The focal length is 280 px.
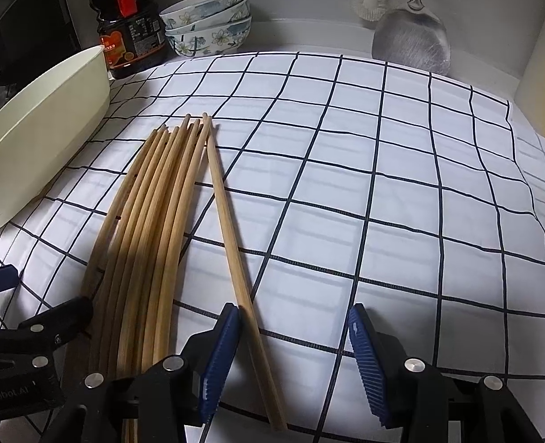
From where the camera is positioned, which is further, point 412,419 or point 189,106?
point 189,106

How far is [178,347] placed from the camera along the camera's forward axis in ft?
0.38

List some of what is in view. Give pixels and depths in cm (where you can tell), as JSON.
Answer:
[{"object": "dark sauce bottle", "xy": [126, 25]}, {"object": "metal spatula", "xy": [412, 37], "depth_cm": 22.3}]

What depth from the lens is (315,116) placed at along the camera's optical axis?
21.7 centimetres

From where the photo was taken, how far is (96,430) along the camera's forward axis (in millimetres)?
42

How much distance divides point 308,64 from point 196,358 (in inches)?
10.92

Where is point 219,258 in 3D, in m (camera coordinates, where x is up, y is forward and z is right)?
(-0.020, 0.145, -0.028)

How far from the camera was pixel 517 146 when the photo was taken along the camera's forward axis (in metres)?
0.18

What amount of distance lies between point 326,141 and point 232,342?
154mm

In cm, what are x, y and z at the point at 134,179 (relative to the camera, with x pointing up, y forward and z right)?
(3.4, 18.9, -10.5)

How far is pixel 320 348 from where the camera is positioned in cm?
11.3

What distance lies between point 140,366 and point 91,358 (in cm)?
3.3

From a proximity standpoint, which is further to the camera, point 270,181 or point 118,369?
point 270,181

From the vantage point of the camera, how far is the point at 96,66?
0.21 m

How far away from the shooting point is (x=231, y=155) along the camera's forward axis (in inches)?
7.65

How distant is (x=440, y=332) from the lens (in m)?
0.11

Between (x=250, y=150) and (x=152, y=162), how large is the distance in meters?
0.08

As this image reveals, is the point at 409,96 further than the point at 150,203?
Yes
